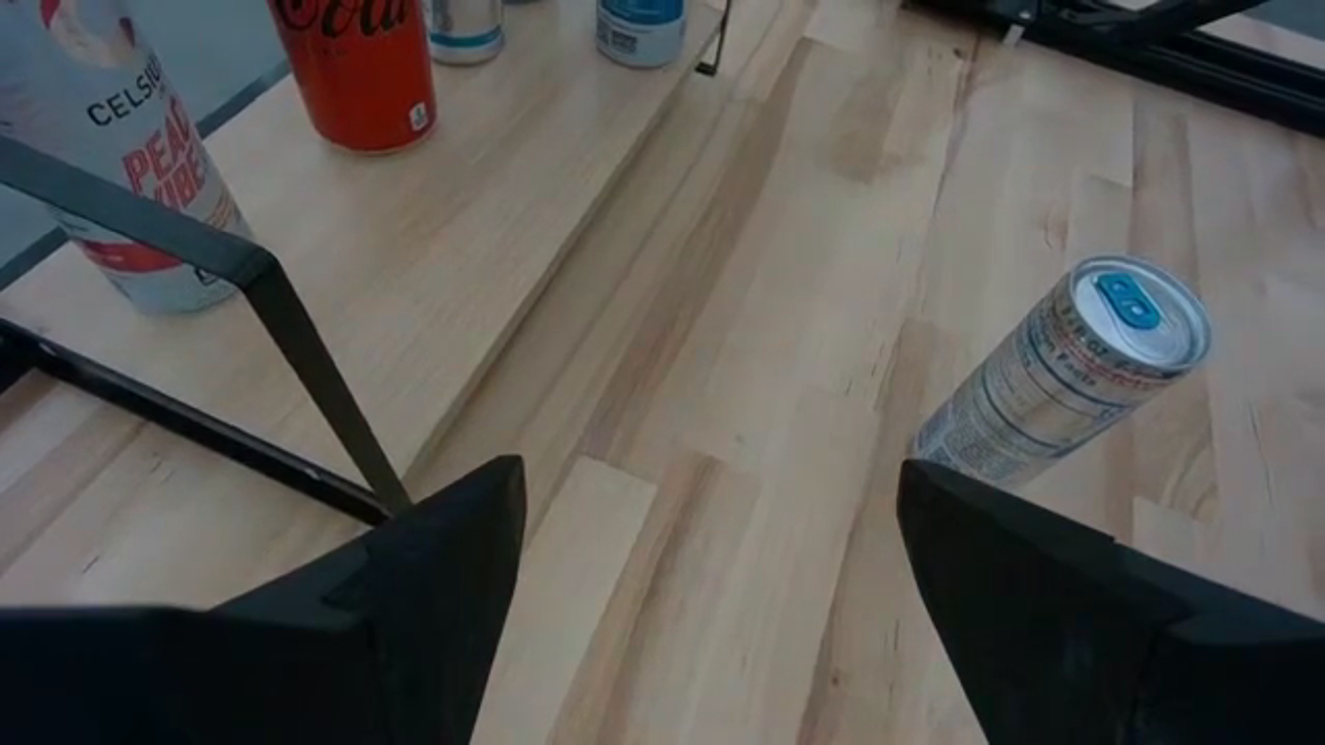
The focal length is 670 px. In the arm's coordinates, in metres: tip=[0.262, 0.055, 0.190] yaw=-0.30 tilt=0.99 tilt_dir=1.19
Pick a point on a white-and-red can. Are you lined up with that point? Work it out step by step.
White-and-red can: pixel (90, 100)
Spot straight below the gripper: (630, 721)
Gap right in the image: about -0.189 m
Gap up in the image: about 0.146 m
Image right, in the arm's axes = (cos(yaw), sin(yaw)) = (cos(-0.30), sin(-0.30)) = (0.955, -0.296)
Image up, in the arm's axes = (-sin(yaw), cos(yaw)) = (0.296, 0.955)
Move = gap right * image right + gap up * image up = -0.189 * (0.955, -0.296) + 0.146 * (0.296, 0.955) = (-0.137, 0.195) m
Target = tip + move = (0.262, 0.055) + (-0.137, 0.195) = (0.125, 0.250) m
Distance to move = sqrt((-0.137)^2 + 0.195^2) = 0.238 m
Lined up (within 0.02 m)? 0.238 >= 0.02, so no
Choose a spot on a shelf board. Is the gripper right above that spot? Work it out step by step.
Shelf board: pixel (421, 236)
Spot straight below the gripper: (630, 721)
Gap right in the image: about -0.116 m
Gap up in the image: about 0.204 m
Image right, in the arm's axes = (cos(yaw), sin(yaw)) = (cos(-0.30), sin(-0.30)) = (0.955, -0.296)
Image up, in the arm's axes = (-sin(yaw), cos(yaw)) = (0.296, 0.955)
Move = gap right * image right + gap up * image up = -0.116 * (0.955, -0.296) + 0.204 * (0.296, 0.955) = (-0.050, 0.229) m
Target = tip + move = (0.262, 0.055) + (-0.050, 0.229) = (0.212, 0.284) m
Distance to move = sqrt((-0.050)^2 + 0.229^2) = 0.234 m
Lined up (within 0.02 m)? 0.234 >= 0.02, so no
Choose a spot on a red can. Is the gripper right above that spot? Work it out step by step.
Red can: pixel (357, 40)
Spot straight below the gripper: (630, 721)
Gap right in the image: about -0.143 m
Gap up in the image: about 0.250 m
Image right, in the arm's axes = (cos(yaw), sin(yaw)) = (cos(-0.30), sin(-0.30)) = (0.955, -0.296)
Image up, in the arm's axes = (-sin(yaw), cos(yaw)) = (0.296, 0.955)
Move = gap right * image right + gap up * image up = -0.143 * (0.955, -0.296) + 0.250 * (0.296, 0.955) = (-0.063, 0.281) m
Target = tip + move = (0.262, 0.055) + (-0.063, 0.281) = (0.199, 0.336) m
Distance to move = sqrt((-0.063)^2 + 0.281^2) = 0.288 m
Lined up (within 0.02 m)? 0.288 >= 0.02, so no
